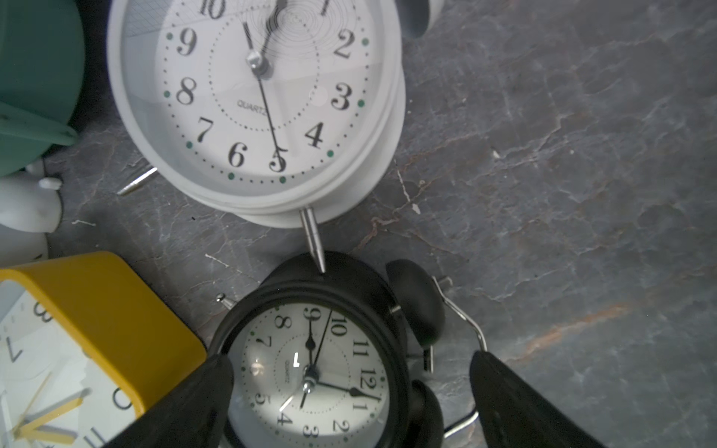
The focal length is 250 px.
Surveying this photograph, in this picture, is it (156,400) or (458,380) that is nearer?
(156,400)

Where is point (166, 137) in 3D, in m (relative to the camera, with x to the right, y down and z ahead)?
(-0.071, -0.031, 0.096)

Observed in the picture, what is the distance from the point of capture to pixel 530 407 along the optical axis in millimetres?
67

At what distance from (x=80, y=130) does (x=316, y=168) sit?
0.516 feet

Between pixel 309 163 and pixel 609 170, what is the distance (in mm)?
149

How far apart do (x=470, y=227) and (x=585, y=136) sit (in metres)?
0.071

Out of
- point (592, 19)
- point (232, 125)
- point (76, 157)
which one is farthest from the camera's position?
point (76, 157)

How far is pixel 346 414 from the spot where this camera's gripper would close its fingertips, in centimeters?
2.1

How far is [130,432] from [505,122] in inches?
7.01

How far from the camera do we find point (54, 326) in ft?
0.396

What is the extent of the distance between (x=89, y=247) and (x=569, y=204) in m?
0.269

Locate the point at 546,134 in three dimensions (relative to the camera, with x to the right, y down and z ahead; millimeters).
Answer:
(100, -42, 128)

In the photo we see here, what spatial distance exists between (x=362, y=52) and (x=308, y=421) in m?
0.135

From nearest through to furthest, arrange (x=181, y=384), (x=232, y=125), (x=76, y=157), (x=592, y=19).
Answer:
1. (x=181, y=384)
2. (x=232, y=125)
3. (x=592, y=19)
4. (x=76, y=157)

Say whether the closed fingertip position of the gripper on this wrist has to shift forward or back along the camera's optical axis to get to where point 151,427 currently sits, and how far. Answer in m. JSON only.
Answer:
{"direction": "back", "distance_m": 0.033}

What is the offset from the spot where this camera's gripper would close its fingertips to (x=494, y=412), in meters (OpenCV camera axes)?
(0.047, 0.008, -0.013)

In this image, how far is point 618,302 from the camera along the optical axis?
5.02 inches

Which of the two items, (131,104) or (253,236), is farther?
(253,236)

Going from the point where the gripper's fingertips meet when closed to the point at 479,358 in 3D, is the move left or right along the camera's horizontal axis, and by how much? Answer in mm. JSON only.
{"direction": "right", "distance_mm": 48}

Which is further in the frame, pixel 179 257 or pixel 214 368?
pixel 179 257

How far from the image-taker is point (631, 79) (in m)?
0.125

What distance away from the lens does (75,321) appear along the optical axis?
0.108 meters

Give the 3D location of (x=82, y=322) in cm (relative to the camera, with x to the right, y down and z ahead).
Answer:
(-11.8, 4.0, 11.0)

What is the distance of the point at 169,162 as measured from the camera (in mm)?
91

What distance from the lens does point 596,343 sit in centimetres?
12.9

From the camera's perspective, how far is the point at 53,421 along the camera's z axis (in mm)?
123

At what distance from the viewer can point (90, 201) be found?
0.485 ft
